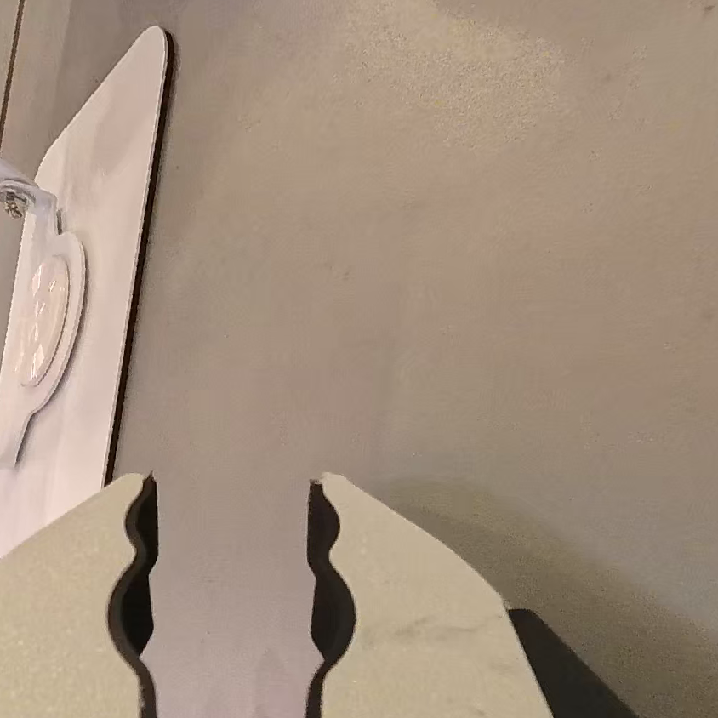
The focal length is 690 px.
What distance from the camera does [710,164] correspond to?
0.123m

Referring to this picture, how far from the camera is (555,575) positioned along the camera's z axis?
0.113 metres

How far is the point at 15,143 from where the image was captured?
488mm

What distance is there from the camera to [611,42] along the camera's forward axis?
0.145 m

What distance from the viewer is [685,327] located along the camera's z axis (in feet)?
0.378

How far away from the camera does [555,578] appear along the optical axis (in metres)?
0.113

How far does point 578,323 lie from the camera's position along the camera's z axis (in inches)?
5.04

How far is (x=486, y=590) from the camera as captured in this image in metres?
0.095

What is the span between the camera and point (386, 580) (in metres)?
0.095
